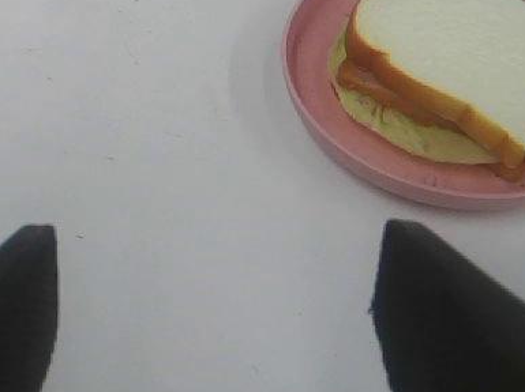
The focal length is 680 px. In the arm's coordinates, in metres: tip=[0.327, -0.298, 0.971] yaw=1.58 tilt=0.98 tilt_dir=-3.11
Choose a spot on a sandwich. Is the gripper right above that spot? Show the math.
Sandwich: pixel (468, 60)
Where the gripper would land: below the picture
Gap right in the picture ~ 0.144 m
Gap up in the picture ~ 0.198 m
Picture right, in the arm's axes = (cos(yaw), sin(yaw)) = (cos(1.58), sin(1.58)) = (-0.009, 1.000)
Picture up, in the arm's axes = (-sin(yaw), cos(yaw)) = (-1.000, -0.009)
Move = gap right * picture right + gap up * picture up = 0.144 * (-0.009, 1.000) + 0.198 * (-1.000, -0.009) = (-0.199, 0.142) m
New position = tip + move = (0.327, -0.298) + (-0.199, 0.142) = (0.128, -0.156) m
Distance to move = sqrt((-0.199)**2 + 0.142**2) = 0.244 m
Lined up (within 0.02 m)? 0.244 >= 0.02, so no
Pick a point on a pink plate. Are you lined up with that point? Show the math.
Pink plate: pixel (321, 87)
Where the gripper would land: below the picture
Gap right in the picture ~ 0.067 m
Gap up in the picture ~ 0.212 m
Picture right, in the arm's axes = (cos(yaw), sin(yaw)) = (cos(1.58), sin(1.58)) = (-0.009, 1.000)
Picture up, in the arm's axes = (-sin(yaw), cos(yaw)) = (-1.000, -0.009)
Move = gap right * picture right + gap up * picture up = 0.067 * (-0.009, 1.000) + 0.212 * (-1.000, -0.009) = (-0.213, 0.065) m
New position = tip + move = (0.327, -0.298) + (-0.213, 0.065) = (0.114, -0.233) m
Distance to move = sqrt((-0.213)**2 + 0.065**2) = 0.223 m
Lined up (within 0.02 m)? 0.223 >= 0.02, so no
